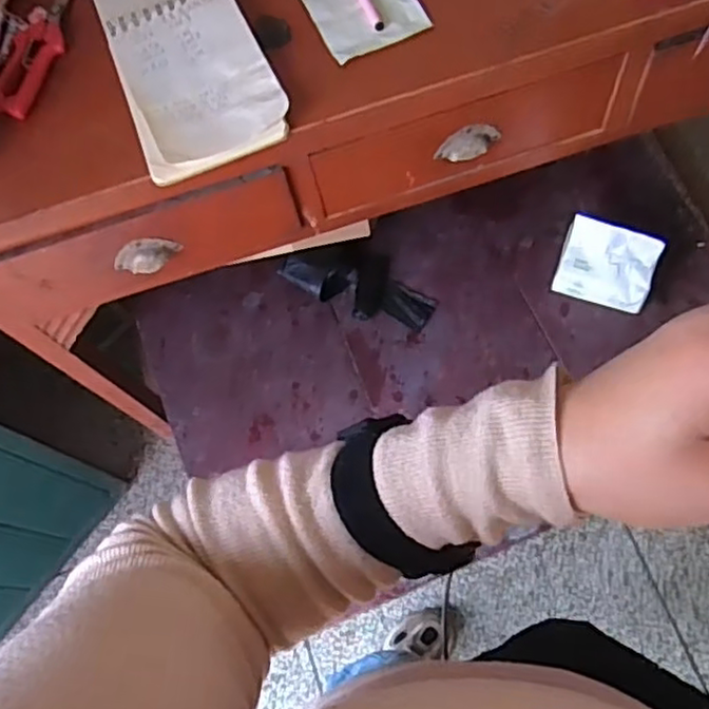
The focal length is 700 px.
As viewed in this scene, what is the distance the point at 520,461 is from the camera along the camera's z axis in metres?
0.254

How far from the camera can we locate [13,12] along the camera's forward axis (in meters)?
0.746

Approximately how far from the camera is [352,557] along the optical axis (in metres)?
0.299

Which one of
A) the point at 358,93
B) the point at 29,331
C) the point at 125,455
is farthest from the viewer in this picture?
the point at 125,455

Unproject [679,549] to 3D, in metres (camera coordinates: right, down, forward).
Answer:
(0.584, 0.349, 1.244)

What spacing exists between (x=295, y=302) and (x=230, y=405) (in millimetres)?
175

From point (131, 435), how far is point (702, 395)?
4.640 ft

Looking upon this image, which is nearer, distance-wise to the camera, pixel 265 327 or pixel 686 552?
pixel 265 327

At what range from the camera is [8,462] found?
3.399ft

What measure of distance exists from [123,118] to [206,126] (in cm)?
8.2

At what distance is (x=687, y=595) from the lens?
121.2cm

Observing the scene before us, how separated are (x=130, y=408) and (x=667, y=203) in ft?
2.867

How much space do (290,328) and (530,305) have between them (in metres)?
0.336

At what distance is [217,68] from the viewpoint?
0.688 m

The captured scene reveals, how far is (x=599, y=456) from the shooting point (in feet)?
0.789

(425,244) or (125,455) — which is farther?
(125,455)

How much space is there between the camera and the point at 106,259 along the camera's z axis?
0.795 m

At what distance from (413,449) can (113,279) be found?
63.3 centimetres

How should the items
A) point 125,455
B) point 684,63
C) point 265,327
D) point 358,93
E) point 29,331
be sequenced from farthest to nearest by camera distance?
1. point 125,455
2. point 265,327
3. point 29,331
4. point 684,63
5. point 358,93

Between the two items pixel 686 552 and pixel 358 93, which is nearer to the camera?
pixel 358 93

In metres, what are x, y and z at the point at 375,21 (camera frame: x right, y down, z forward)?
(0.021, -0.331, 0.704)

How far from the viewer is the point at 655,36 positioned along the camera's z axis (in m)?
0.712

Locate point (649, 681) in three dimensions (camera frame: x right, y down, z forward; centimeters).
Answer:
(19.6, 21.6, 45.9)
